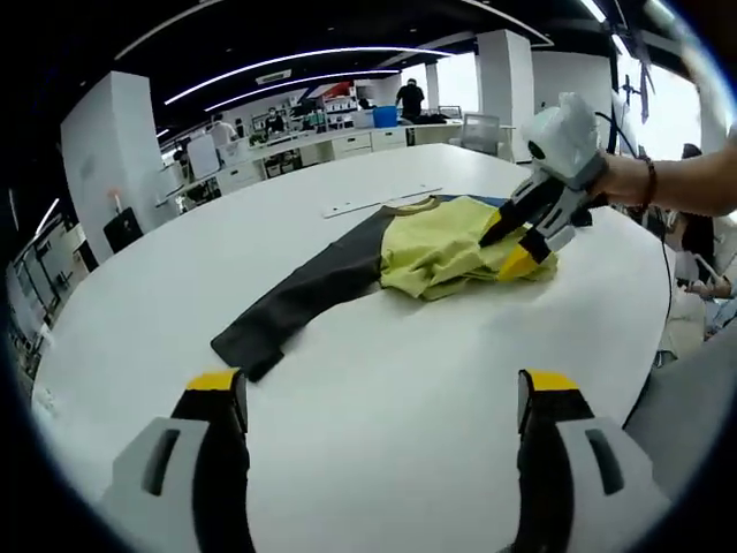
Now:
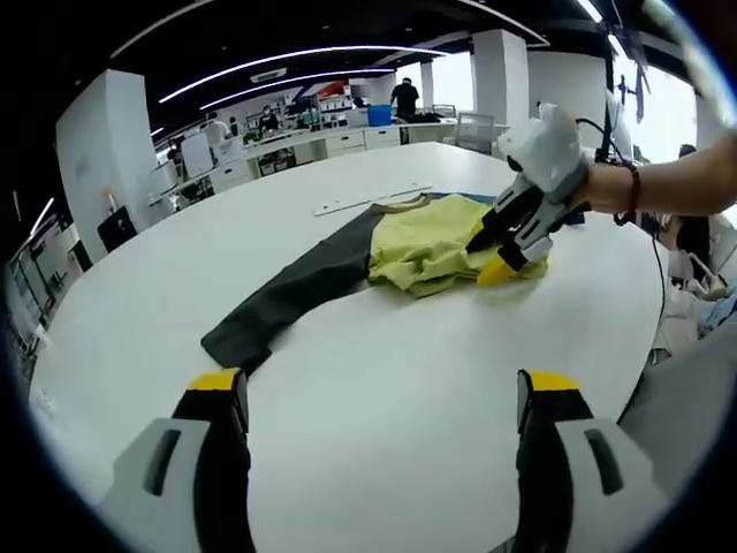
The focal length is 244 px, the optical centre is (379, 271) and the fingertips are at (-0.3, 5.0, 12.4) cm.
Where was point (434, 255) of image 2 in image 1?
[445, 260]
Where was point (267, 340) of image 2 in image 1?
[279, 342]
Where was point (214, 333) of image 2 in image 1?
[224, 335]
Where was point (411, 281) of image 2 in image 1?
[423, 287]
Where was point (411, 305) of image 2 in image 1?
[423, 308]
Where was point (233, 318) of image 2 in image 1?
[243, 321]
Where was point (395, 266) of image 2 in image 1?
[405, 274]
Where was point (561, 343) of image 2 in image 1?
[569, 346]
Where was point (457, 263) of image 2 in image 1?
[470, 262]
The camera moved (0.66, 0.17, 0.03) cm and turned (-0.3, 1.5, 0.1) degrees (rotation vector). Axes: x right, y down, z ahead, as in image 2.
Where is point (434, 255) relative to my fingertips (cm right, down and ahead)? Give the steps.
Match in image 1: (445, 260)
Lens distortion: small
With the camera's turn undone = (445, 260) rotated by (0.3, -1.5, -0.1) degrees = (438, 259)
Parallax in x = 438 − 434 = 4 px, too small to triangulate
Estimated depth ≈ 28.2 cm
Right of the camera ≈ 6.5 cm
Down from the camera ≈ -1.8 cm
Offset = (right, down, depth) − fingertips = (6.5, -1.8, 28.2) − (-0.3, 5.0, 12.4) = (6.8, -6.8, 15.8) cm
Between the fingers? no
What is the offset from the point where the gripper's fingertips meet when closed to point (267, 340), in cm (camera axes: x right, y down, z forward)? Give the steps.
Match in image 1: (279, 342)
Lens distortion: small
With the camera's turn undone = (279, 342) rotated by (0.3, -1.5, -0.1) degrees = (272, 342)
Parallax in x = 272 − 267 = 5 px, too small to triangulate
Estimated depth ≈ 24.6 cm
Right of the camera ≈ -12.6 cm
Down from the camera ≈ 7.8 cm
Offset = (right, down, depth) − fingertips = (-12.6, 7.8, 24.6) − (-0.3, 5.0, 12.4) = (-12.3, 2.8, 12.2) cm
Between the fingers? no
